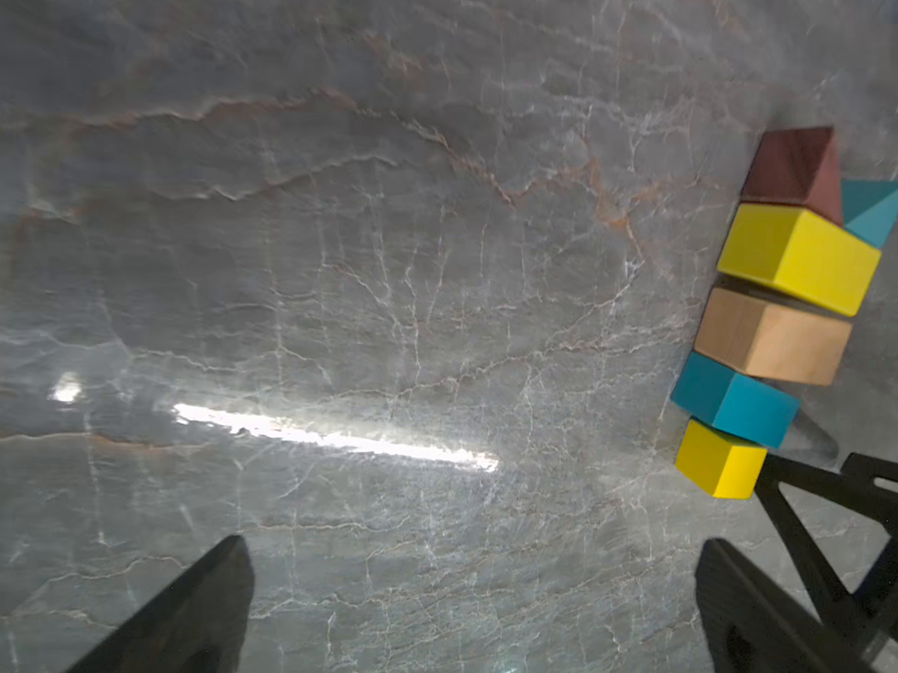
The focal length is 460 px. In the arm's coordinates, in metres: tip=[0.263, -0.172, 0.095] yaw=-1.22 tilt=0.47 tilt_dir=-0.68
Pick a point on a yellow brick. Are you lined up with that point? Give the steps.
Yellow brick: at (785, 249)
Where the gripper would land: (379, 401)
Offset right in the picture ~ 0.157 m
Offset up in the picture ~ 0.048 m
Picture right, in the arm's axes = (cos(yaw), sin(yaw)) = (cos(-1.22), sin(-1.22)) = (0.344, -0.939)
Picture up, in the arm's axes = (-sin(yaw), cos(yaw)) = (0.939, 0.344)
Move = offset right * picture right + offset up * picture up = 0.157 * (0.344, -0.939) + 0.048 * (0.939, 0.344) = (0.099, -0.131) m
Target = tip + move = (0.263, -0.172) + (0.099, -0.131) = (0.362, -0.303) m
Distance to move = sqrt(0.099**2 + (-0.131)**2) = 0.164 m
Lined up (within 0.02 m)? 0.164 >= 0.02, so no
